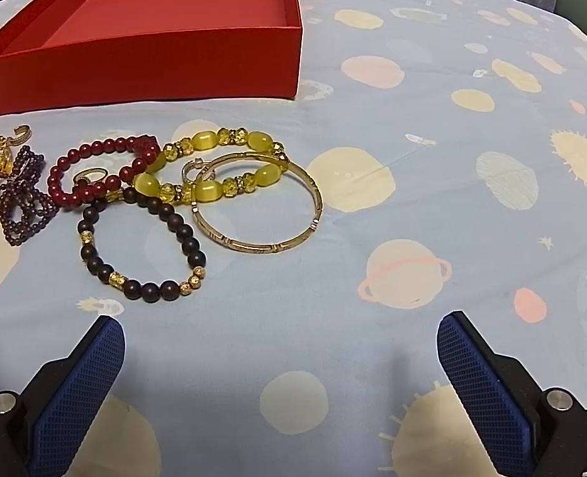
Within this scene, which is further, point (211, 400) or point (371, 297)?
point (371, 297)

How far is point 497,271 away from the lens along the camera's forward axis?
0.560ft

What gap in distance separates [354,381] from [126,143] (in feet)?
0.557

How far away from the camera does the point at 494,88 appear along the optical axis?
0.899 feet

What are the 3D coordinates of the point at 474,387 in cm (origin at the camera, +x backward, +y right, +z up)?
(-8.9, 4.7, -4.0)

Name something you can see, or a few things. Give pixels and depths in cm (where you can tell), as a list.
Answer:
- worktop (406, 230): 18.2 cm
- black bead bracelet (145, 248)
- dark red bead bracelet (104, 170)
- thin gold bangle (258, 207)

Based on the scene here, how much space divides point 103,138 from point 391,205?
17.0cm

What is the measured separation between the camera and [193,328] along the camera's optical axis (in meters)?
0.147

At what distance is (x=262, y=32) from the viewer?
197mm

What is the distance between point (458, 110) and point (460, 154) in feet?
0.166

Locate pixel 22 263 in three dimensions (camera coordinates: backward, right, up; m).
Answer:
(-0.156, -0.131, -0.015)

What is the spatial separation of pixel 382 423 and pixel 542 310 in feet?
0.318

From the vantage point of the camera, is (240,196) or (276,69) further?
(276,69)

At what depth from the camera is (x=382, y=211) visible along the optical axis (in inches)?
7.42

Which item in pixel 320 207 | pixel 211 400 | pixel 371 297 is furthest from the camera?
pixel 320 207

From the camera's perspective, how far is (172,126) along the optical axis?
0.217 metres

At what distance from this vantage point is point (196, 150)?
208 mm

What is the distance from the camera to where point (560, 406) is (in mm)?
64
